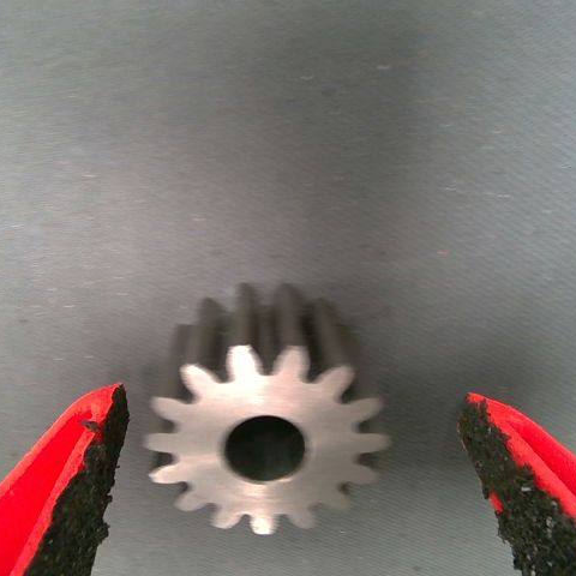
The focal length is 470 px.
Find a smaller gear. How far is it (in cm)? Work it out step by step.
Position in the image: (268, 438)
Edges: (231, 526), (316, 301)
Size in pixels = √((316 - 231)² + (526 - 301)²) = 241 px
Physical size ≈ 4.8 cm
Depth = focal length · physical size / size in pixels = 470 · 4.8 / 241 = 9.4 cm
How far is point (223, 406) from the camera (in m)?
0.080
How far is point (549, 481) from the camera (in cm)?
7.0
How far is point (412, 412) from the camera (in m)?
0.113
